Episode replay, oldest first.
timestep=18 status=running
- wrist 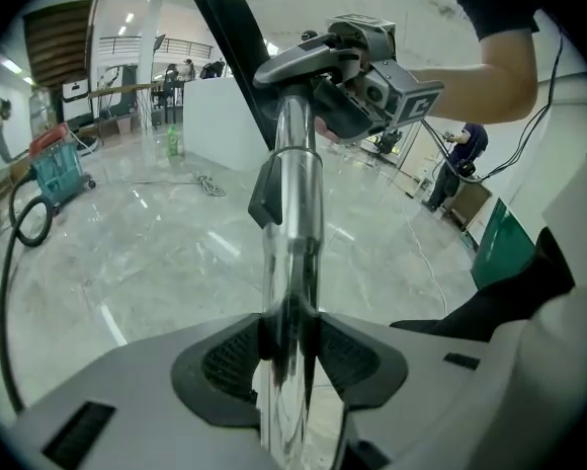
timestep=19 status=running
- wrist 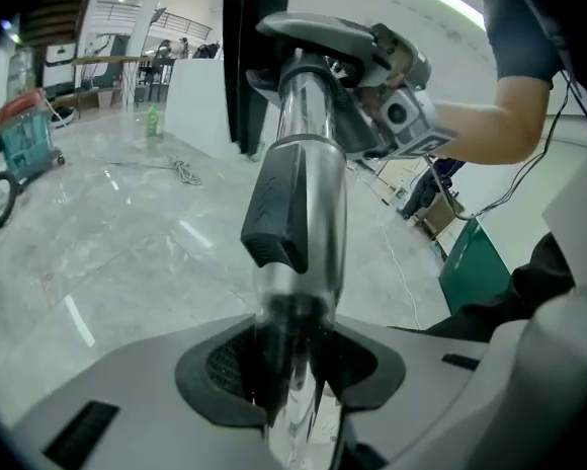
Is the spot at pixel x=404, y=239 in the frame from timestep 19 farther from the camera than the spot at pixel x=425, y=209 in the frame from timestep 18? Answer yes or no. No.
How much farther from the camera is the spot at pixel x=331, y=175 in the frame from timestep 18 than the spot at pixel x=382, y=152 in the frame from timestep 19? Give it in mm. 1213 mm.
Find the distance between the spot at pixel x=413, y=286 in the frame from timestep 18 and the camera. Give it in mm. 577 mm.
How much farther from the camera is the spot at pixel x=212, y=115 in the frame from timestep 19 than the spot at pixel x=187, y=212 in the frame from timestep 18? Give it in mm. 140 mm.
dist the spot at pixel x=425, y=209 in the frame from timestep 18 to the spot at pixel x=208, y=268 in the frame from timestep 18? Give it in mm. 2510 mm.
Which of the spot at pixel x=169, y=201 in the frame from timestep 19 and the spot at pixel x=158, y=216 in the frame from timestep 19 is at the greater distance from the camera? The spot at pixel x=169, y=201 in the frame from timestep 19.
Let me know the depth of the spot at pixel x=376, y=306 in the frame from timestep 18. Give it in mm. 458 mm.
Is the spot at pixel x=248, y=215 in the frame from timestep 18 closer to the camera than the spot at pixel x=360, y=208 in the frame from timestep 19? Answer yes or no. Yes.
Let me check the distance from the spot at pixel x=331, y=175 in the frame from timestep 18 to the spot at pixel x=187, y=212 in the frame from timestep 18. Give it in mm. 1204 mm.
